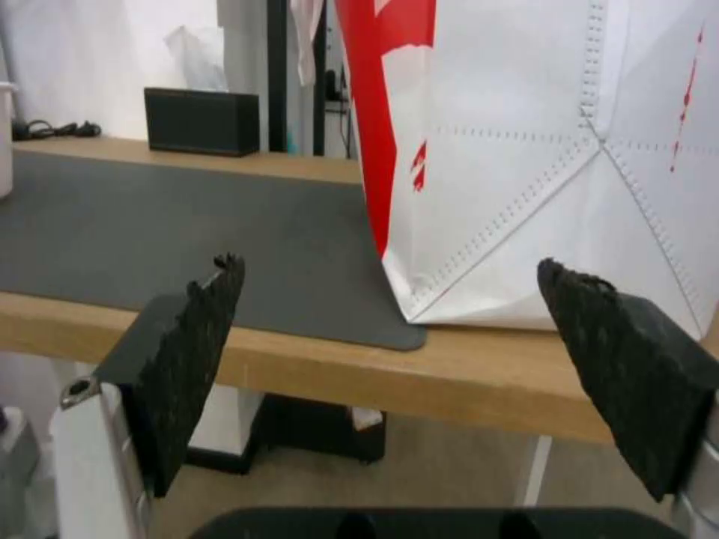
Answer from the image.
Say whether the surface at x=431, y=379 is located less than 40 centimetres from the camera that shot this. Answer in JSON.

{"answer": true}

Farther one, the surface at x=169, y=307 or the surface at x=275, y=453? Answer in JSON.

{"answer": "surface at x=275, y=453"}

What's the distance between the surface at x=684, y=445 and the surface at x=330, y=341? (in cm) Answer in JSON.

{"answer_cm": 18.1}

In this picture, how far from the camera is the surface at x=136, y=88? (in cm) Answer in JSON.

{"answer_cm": 87.2}

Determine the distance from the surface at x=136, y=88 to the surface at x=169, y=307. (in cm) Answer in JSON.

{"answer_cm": 98.3}

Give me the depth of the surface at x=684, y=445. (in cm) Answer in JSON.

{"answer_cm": 7.6}

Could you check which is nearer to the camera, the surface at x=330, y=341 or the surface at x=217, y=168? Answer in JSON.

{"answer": "surface at x=330, y=341"}

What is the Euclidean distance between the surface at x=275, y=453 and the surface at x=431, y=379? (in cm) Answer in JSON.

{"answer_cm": 111.8}

